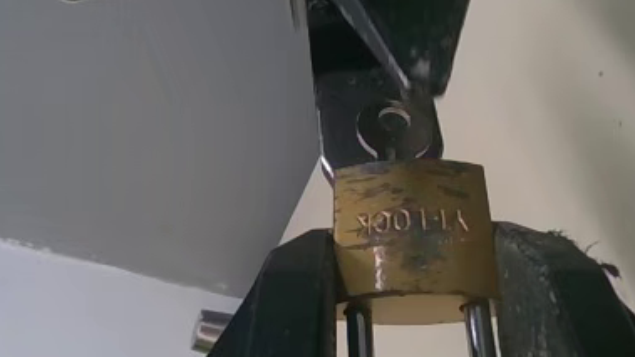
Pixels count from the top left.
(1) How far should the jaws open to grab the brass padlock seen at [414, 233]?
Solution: 22 millimetres
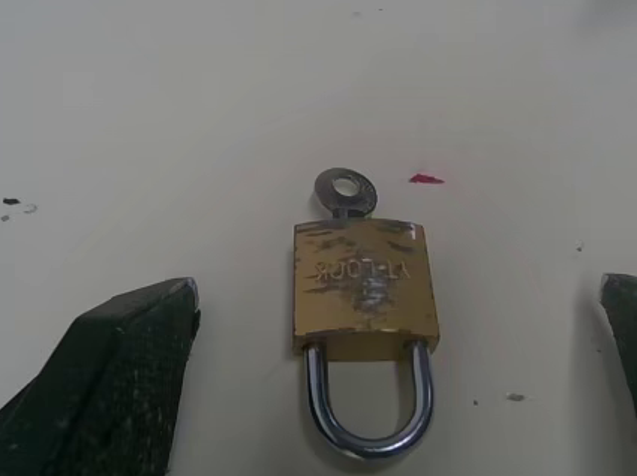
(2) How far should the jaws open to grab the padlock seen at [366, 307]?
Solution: 23 millimetres
